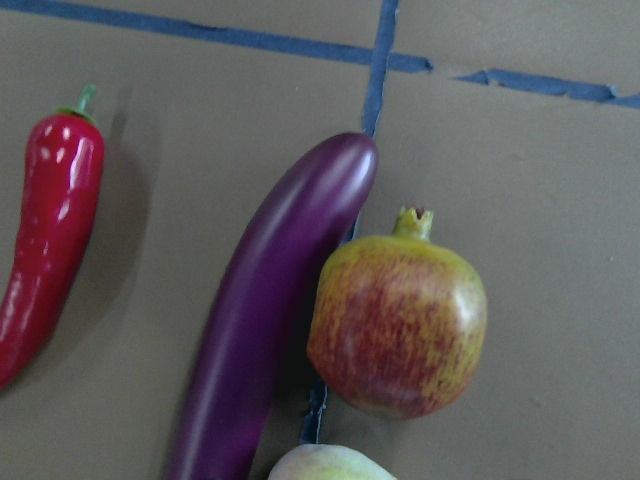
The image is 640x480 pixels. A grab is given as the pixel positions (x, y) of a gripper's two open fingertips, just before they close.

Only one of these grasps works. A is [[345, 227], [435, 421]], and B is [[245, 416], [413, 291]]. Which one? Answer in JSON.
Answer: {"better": "A", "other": "finger_hits_object"}

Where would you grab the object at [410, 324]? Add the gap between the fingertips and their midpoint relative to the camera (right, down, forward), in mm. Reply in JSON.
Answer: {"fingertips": [[359, 222], [429, 422]], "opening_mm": 87, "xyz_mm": [30, 34, 194]}

